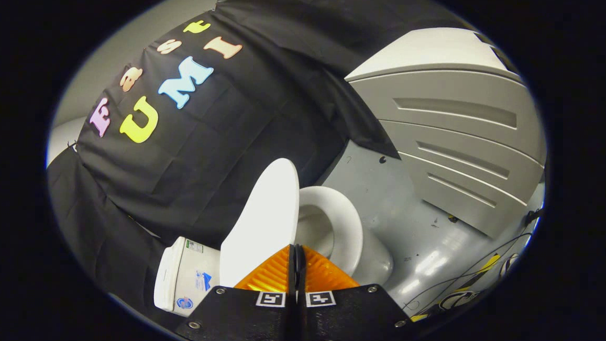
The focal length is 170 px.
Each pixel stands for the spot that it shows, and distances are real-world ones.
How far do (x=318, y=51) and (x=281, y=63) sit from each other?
33.0 centimetres

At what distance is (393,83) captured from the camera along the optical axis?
0.664 ft

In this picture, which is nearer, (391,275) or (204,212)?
(391,275)

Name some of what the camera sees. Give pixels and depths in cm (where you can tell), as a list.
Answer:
- seat (348,226)
- grey ribbed panel (457,136)
- white toilet lid (266,218)
- white tank (185,276): 28.6 cm
- grey floor (410,226): 54.1 cm
- bowl (316,230)

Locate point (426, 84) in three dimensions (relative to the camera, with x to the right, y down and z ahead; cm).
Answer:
(16.0, -13.0, 15.1)

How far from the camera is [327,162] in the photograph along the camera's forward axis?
4.252 ft

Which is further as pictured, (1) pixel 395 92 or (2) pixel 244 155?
(2) pixel 244 155

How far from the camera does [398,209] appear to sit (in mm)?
636

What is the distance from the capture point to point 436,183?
344mm

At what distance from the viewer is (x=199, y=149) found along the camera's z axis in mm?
943

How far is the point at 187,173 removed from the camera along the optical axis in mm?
931

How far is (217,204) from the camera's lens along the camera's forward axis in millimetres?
1021

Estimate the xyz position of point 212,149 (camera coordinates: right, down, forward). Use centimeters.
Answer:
(-57.0, -15.9, 97.2)

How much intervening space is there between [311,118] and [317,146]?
237mm

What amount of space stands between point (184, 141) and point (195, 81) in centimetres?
48.1

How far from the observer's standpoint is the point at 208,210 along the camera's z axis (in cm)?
100.0

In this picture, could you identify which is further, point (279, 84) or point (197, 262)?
point (279, 84)

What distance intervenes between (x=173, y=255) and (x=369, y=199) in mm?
843
